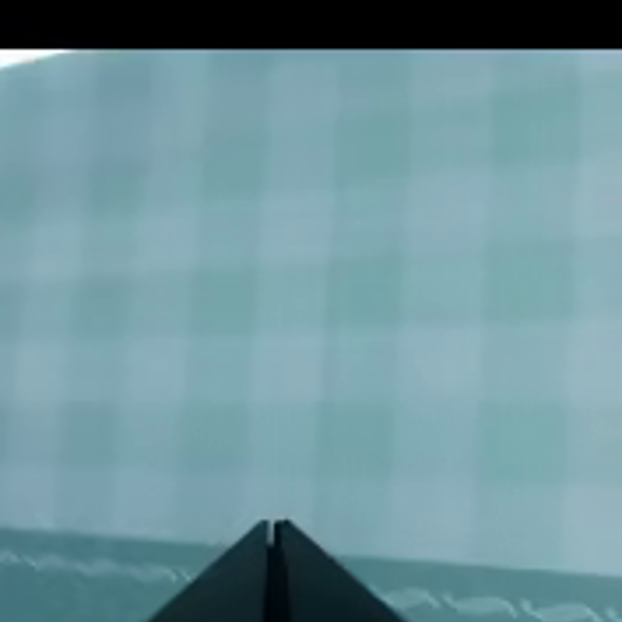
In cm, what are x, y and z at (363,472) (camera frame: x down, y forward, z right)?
(7.9, 39.1, 2.6)

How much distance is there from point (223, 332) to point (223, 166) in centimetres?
9.0

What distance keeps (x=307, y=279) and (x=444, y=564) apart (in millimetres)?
157

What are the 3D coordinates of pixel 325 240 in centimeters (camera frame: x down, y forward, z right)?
(-3.6, 42.0, 0.7)

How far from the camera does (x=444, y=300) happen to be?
0.393m

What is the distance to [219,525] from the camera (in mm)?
415

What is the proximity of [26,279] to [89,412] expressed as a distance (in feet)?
0.314

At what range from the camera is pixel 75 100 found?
484 mm

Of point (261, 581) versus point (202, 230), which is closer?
point (261, 581)

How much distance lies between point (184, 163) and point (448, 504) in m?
0.233

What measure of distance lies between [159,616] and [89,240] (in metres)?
0.369

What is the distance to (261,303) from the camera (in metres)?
0.428

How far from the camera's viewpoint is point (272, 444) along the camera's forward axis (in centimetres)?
41.2

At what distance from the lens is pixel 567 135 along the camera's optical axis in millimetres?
383

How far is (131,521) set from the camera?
1.430ft

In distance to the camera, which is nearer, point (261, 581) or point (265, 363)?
point (261, 581)

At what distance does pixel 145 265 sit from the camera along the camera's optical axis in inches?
18.03

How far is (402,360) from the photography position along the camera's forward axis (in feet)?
1.294

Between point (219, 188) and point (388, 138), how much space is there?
0.096 meters

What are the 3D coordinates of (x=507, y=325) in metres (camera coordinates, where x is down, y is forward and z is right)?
(0.007, 0.380, 0.091)
